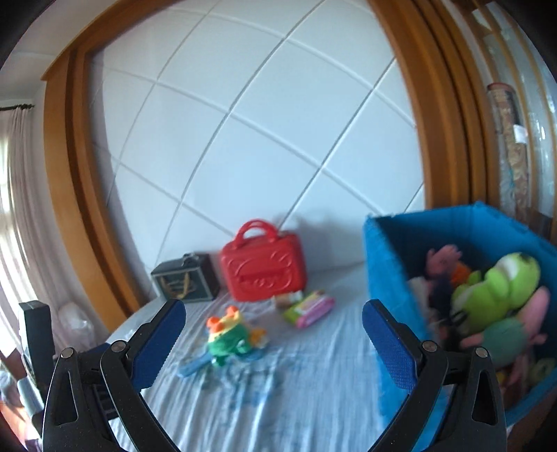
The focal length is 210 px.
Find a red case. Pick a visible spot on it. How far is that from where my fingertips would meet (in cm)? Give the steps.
Where the fingertips would meet: at (276, 296), depth ≈ 12.9 cm
Red case: at (265, 266), depth ≈ 71.6 cm
Forward = object depth − fingertip depth = 71.6 − 12.9 = 58.7 cm
Right of the fingertips ≈ -2.9 cm
Down from the fingertips ≈ 6.1 cm
Distance = √(forward² + right² + down²) = √(58.7² + (-2.9)² + 6.1²) = 59.1 cm
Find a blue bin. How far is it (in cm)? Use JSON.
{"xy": [399, 242], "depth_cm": 52.6}
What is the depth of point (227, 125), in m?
0.721
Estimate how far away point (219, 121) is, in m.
0.714
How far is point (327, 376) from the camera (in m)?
0.425
